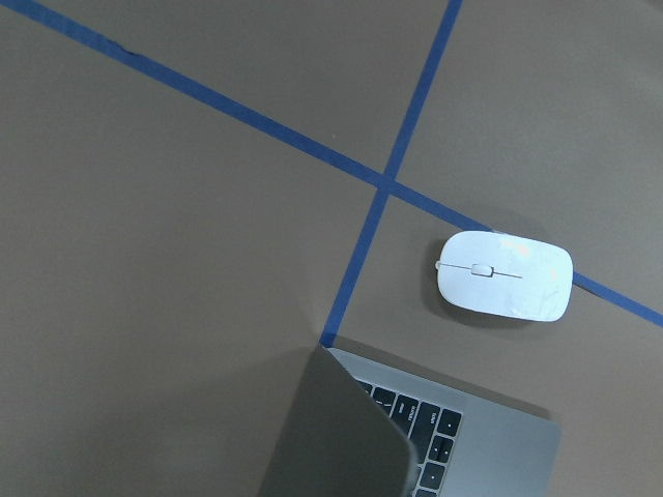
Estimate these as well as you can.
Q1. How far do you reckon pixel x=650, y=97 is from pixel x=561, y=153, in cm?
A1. 11 centimetres

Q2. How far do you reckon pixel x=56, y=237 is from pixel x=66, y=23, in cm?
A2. 12 centimetres

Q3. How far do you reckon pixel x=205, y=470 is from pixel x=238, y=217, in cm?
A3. 16 centimetres

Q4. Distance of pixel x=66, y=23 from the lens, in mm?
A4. 270 millimetres

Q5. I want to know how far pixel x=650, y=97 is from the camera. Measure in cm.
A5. 41 centimetres

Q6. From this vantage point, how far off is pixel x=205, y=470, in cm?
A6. 30 centimetres

